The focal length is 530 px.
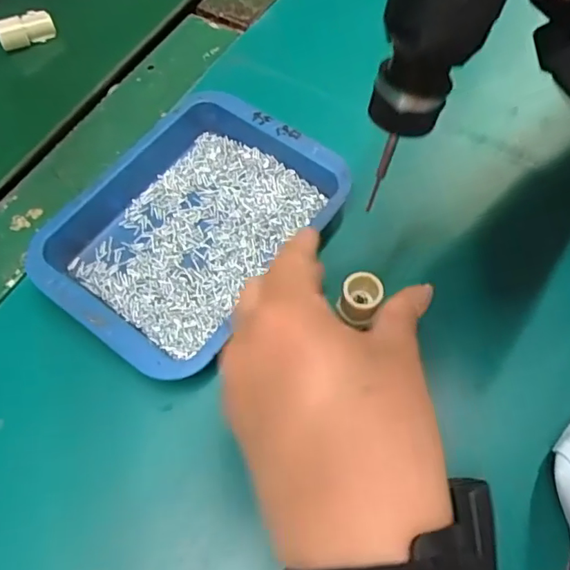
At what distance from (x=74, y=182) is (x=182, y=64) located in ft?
0.38

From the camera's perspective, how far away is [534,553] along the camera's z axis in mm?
233

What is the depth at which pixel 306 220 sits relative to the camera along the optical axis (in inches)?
11.84

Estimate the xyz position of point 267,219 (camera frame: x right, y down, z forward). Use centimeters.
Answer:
(-1.0, -3.7, 29.5)

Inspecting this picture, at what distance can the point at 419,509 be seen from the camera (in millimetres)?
158

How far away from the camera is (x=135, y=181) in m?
0.31

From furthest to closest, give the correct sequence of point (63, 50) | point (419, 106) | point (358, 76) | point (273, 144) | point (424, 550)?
point (63, 50) > point (358, 76) > point (273, 144) > point (419, 106) > point (424, 550)

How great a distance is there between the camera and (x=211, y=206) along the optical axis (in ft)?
1.01

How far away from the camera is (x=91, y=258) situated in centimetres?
29.7

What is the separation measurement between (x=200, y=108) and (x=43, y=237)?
11.9cm

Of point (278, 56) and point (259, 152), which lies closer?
point (259, 152)

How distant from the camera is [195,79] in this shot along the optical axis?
36.1 centimetres

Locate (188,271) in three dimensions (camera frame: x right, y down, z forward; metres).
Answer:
(-0.053, -0.008, 0.291)

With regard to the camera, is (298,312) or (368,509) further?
(298,312)

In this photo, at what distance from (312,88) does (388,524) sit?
28.9 centimetres

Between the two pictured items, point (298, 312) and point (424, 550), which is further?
point (298, 312)

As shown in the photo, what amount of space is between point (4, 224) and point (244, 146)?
0.491ft

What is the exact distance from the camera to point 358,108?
356 millimetres

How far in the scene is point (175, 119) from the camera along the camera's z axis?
31.2 cm

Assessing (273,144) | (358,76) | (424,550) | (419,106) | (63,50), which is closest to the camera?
(424,550)

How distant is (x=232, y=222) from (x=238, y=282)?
39mm

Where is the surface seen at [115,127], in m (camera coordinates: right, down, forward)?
(-0.110, -0.102, 0.339)

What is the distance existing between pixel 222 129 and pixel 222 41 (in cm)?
9.0
